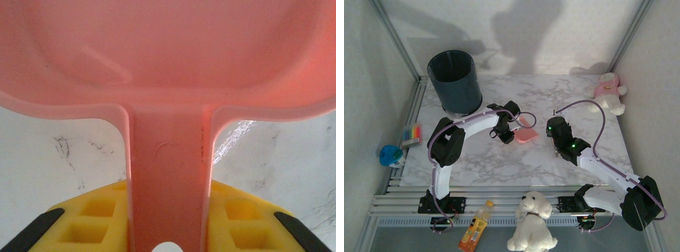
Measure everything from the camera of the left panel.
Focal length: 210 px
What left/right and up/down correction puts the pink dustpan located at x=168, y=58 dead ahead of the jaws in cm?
You'd go 0.1 cm left and 5.2 cm up.
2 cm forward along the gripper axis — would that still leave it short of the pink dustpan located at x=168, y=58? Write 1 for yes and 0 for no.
1
